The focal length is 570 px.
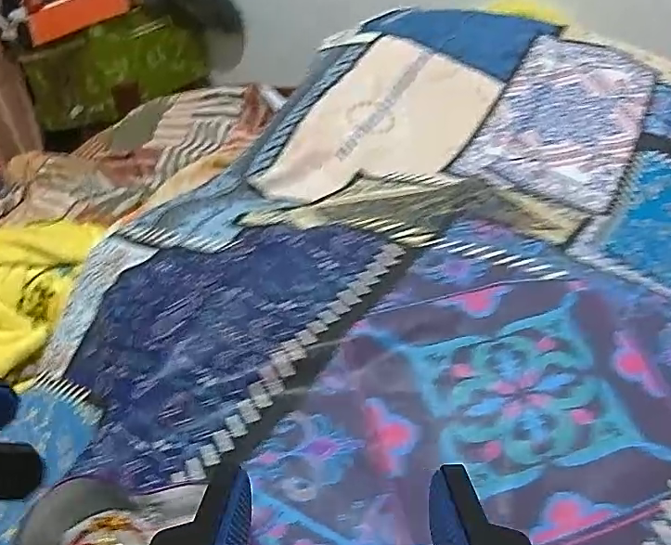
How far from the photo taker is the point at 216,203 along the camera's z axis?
50.5cm

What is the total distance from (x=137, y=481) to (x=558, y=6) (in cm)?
139.5

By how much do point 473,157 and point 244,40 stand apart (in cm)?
136.8

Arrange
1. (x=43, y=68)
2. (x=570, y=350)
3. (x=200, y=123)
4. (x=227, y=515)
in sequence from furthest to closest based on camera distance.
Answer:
(x=43, y=68), (x=200, y=123), (x=570, y=350), (x=227, y=515)

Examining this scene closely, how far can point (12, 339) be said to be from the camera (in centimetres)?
46.4

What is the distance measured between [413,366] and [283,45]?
1.593 m

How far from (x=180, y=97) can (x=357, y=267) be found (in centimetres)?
96.2

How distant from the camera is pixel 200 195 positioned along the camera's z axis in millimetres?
532

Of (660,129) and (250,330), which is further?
(660,129)

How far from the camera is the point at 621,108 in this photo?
1.939 feet

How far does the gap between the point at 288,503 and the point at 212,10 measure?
166.7 cm

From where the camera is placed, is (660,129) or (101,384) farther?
(660,129)

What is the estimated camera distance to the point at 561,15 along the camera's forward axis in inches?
48.75

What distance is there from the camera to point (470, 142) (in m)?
0.601

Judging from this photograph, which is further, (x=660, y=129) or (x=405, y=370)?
(x=660, y=129)

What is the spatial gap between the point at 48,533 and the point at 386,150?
0.491 meters

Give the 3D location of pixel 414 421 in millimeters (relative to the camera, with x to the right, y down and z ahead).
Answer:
(37, 68, 258)

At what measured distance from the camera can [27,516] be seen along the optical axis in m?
0.197

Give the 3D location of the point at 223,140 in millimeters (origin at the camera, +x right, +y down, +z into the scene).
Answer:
(-201, -241, 1008)

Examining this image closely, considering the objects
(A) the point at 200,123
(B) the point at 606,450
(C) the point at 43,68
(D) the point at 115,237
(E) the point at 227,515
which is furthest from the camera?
(C) the point at 43,68

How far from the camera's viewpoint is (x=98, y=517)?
0.661 feet

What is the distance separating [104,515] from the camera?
7.95 inches

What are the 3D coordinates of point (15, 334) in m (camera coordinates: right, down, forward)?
(-0.295, 0.050, 0.469)
